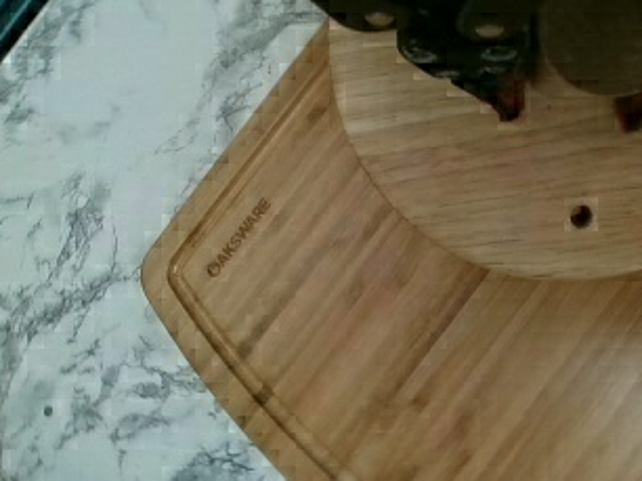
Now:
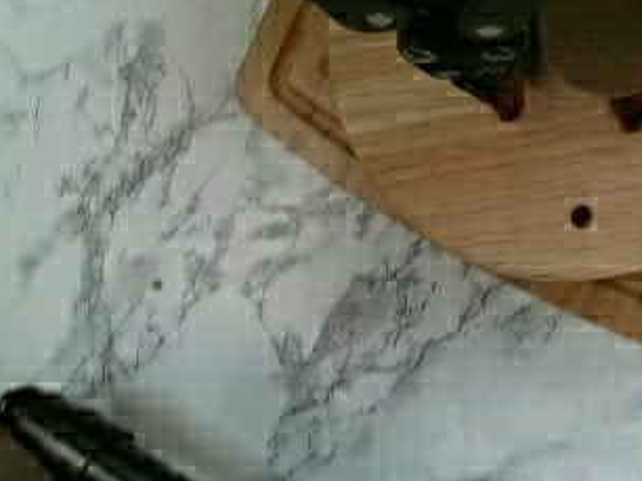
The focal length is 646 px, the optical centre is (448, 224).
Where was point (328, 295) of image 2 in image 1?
[177, 462]
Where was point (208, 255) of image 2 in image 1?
[93, 396]
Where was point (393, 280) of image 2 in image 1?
[232, 465]
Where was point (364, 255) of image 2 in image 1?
[214, 435]
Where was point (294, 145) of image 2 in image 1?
[174, 330]
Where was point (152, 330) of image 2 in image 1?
[34, 451]
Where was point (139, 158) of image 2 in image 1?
[63, 295]
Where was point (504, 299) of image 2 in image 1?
out of view
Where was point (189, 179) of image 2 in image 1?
[94, 328]
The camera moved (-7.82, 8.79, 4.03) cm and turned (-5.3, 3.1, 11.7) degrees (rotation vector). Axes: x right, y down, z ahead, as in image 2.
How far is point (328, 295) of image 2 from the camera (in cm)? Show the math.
In image 1: (177, 462)
Lens distortion: small
With the camera's turn undone = (177, 462) rotated by (5.3, -3.1, -11.7) degrees = (193, 453)
Disparity in y = 453 - 295 = 158 px
Pixels from centre = 453 - 224 = 229 px
Depth = (focal length * move down - pixels from centre * move ahead) / disparity = (646 * 8.79 - 229 * 4.03) / 158 = (5678.34 - 922.87) / 158 = 4755.47 / 158 = 30.1 cm
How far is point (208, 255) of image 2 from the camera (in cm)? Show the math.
In image 1: (93, 396)
Lens distortion: small
With the camera's turn undone = (93, 396) rotated by (5.3, -3.1, -11.7) degrees = (93, 410)
Disparity in y = 410 - 255 = 155 px
Pixels from centre = 410 - 224 = 186 px
Depth = (focal length * move down - pixels from centre * move ahead) / disparity = (646 * 8.79 - 186 * 4.03) / 155 = (5678.34 - 749.58) / 155 = 4928.76 / 155 = 31.8 cm
